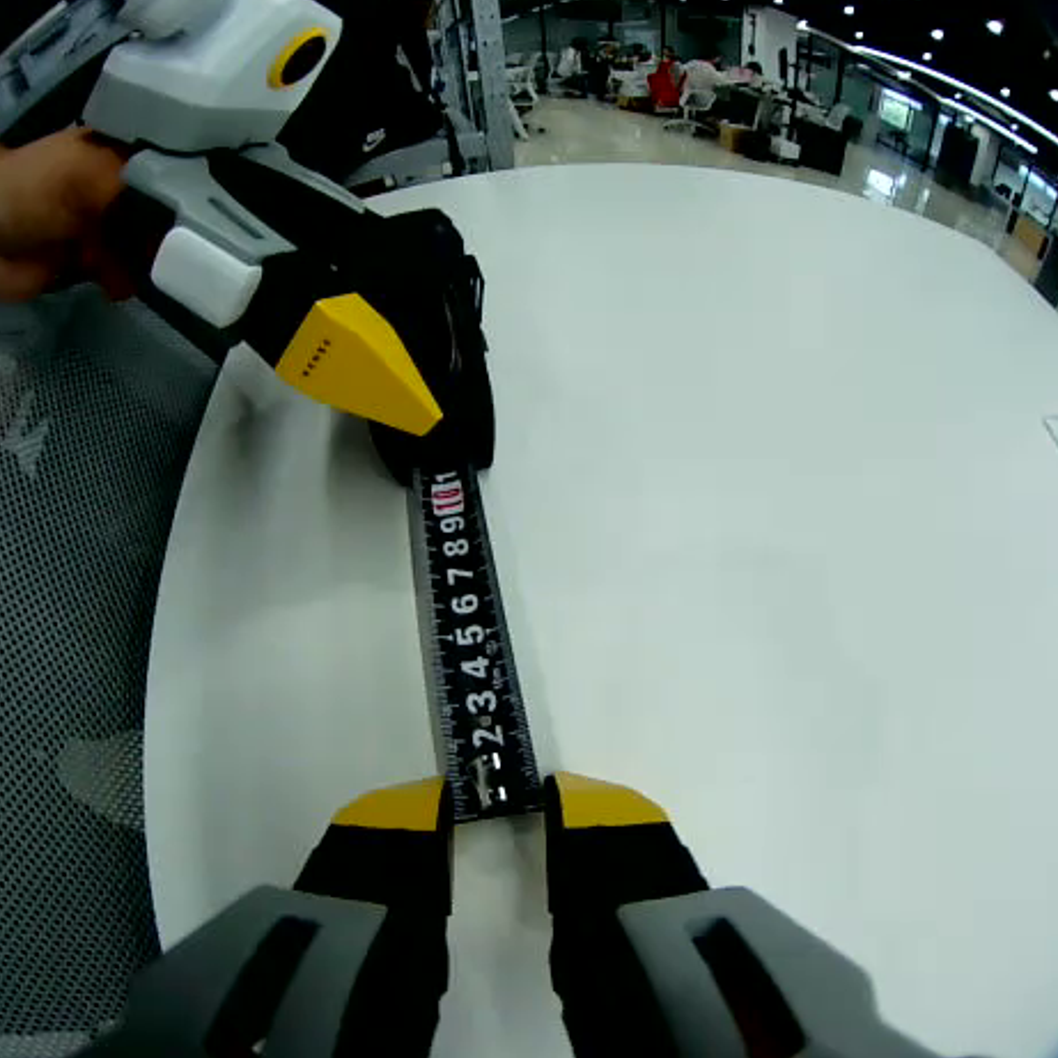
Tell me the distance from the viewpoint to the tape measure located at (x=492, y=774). 11.1 centimeters.
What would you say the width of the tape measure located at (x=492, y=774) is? 2.3 centimeters.
